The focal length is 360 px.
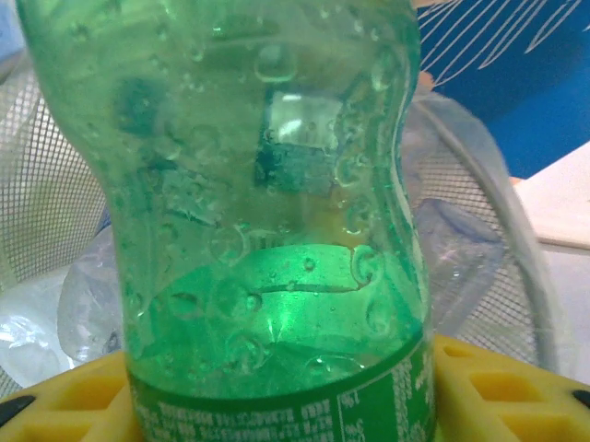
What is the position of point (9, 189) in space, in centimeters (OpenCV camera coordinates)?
(-13.1, -1.4, 16.4)

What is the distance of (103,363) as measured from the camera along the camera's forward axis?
76 mm

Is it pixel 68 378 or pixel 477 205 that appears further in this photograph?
pixel 477 205

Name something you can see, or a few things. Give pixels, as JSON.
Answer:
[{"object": "green bottle", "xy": [267, 212]}]

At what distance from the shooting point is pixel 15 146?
157 millimetres

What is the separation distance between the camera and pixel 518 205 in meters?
0.18

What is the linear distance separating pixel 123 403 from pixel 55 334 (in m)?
0.12

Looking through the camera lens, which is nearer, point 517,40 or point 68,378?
point 68,378

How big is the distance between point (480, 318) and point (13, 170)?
0.758 feet

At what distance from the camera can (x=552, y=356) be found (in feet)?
0.51

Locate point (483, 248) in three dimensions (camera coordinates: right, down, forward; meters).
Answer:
(0.094, 0.014, 0.181)

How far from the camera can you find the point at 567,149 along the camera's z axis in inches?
15.82

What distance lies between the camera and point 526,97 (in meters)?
0.33

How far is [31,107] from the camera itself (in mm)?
154

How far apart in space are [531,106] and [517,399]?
0.36 metres

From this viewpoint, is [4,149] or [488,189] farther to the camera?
[488,189]

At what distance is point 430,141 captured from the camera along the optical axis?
0.20 m

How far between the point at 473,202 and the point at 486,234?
0.058 ft
